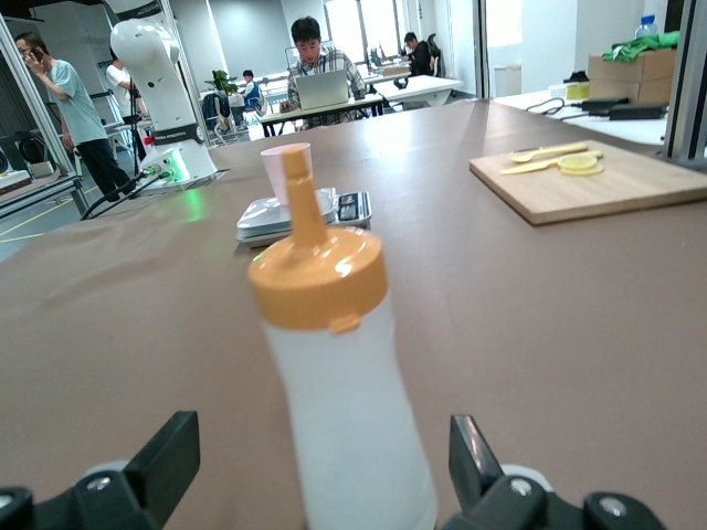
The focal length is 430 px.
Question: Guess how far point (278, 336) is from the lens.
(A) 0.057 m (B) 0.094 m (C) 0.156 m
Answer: C

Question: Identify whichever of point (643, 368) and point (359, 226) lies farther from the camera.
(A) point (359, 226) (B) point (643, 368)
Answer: A

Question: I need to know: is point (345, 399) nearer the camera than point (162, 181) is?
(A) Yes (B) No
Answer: A

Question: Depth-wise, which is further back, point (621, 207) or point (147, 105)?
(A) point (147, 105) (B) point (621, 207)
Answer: A

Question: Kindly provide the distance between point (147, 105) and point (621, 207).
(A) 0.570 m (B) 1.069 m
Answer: B

